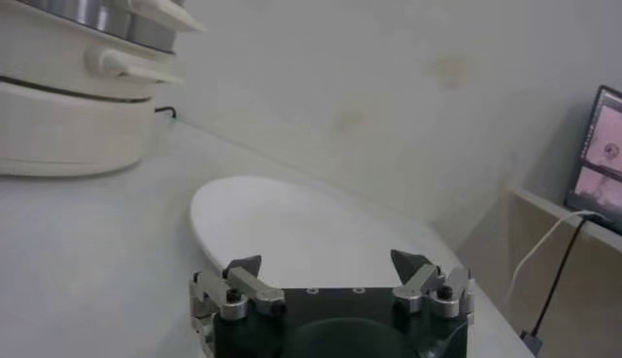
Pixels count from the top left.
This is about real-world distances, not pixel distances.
how far between the spot at pixel (371,36) and the spot at pixel (18,29)
Tell me briefly.

55.4 centimeters

By how much does the camera's distance to the spot at pixel (363,273) exceed its distance to the spot at pixel (250,250)? Answer in a sentence.

It's 4.9 centimeters farther away.

Report the depth value at the spot at pixel (353,335). Tell me briefly.

12.6 centimeters.

Give the depth of the spot at pixel (334,125) relative to the camera. Tell me briefly.

Close to 68.8 centimeters.

Please estimate how far the spot at pixel (353,335) lies from the spot at pixel (363,273). Answer in a sentence.

I get 25.4 centimeters.

